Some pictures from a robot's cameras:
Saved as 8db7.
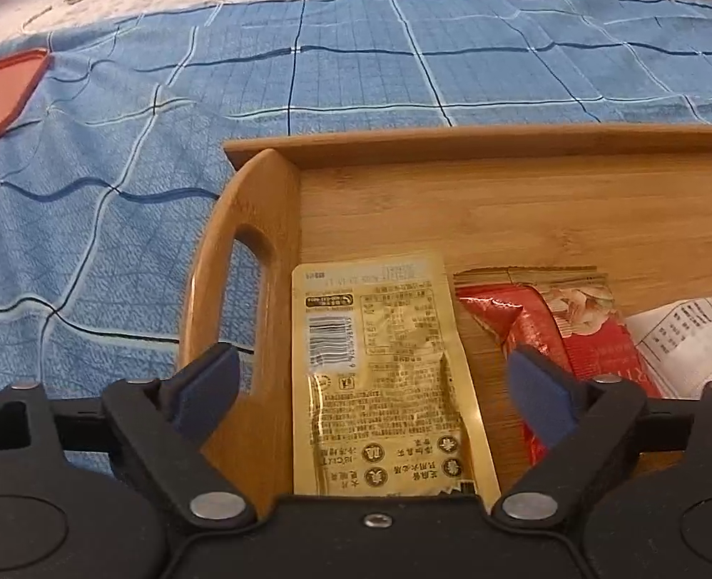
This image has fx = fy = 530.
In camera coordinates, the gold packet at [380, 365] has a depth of 8 in.
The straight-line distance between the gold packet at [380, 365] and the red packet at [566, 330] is 3 in.
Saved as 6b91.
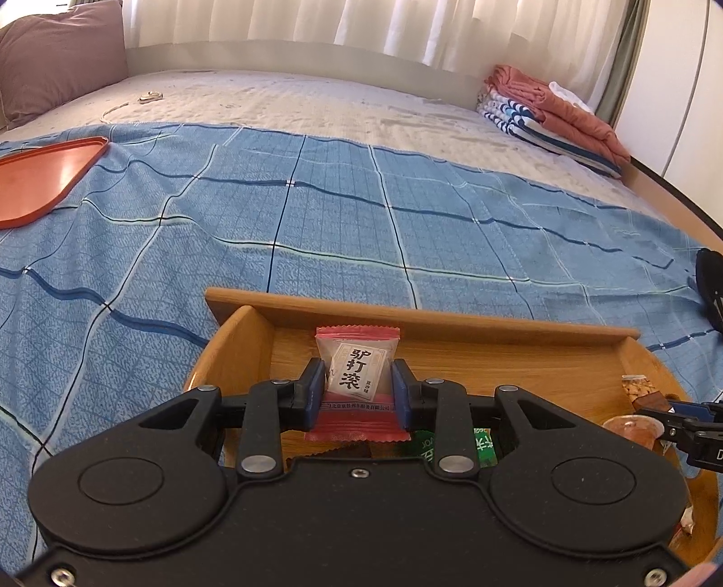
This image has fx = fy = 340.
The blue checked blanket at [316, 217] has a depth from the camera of 12 in.
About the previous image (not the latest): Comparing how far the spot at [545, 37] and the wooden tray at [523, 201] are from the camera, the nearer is the wooden tray at [523, 201].
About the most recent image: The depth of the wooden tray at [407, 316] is 8 in.
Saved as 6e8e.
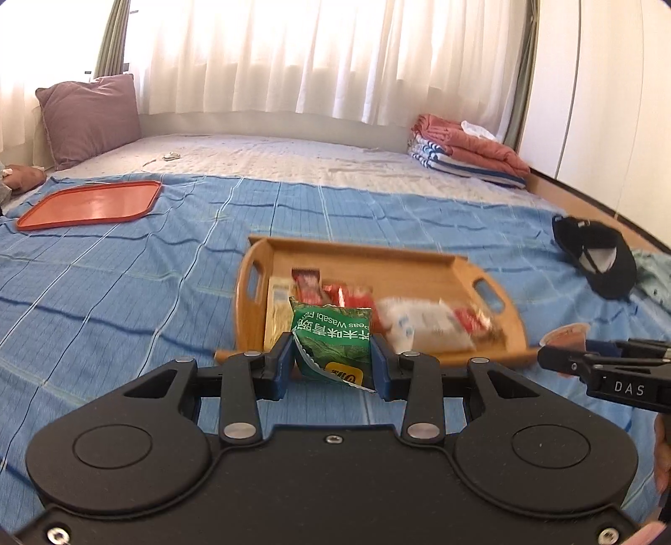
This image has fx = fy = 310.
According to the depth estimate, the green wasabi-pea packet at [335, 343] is 6 in from the camera.
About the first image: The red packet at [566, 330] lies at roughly 6 in from the camera.
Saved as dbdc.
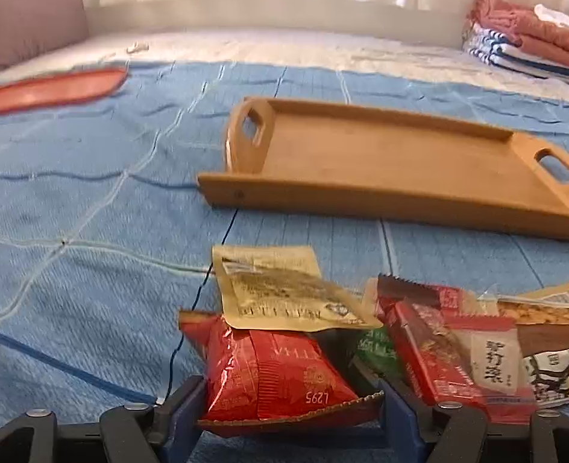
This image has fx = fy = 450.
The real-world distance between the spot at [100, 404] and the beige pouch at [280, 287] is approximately 4 in.
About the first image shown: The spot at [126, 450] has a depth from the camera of 3 in.
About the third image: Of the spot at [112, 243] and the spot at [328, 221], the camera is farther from the spot at [328, 221].
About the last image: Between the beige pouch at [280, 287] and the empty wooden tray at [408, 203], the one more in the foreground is the beige pouch.
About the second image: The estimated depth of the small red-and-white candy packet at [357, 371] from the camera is 6 in.
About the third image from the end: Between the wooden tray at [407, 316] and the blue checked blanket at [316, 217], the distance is 6 in.
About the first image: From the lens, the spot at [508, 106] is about 14 in away.
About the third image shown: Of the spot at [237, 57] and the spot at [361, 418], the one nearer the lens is the spot at [361, 418].
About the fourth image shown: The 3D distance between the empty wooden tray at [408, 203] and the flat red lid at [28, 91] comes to 29 in.
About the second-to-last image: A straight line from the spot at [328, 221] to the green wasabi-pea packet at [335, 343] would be 20 in long.
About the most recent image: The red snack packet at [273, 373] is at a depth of 6 in.
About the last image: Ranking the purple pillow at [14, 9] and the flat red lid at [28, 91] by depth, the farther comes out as the purple pillow.
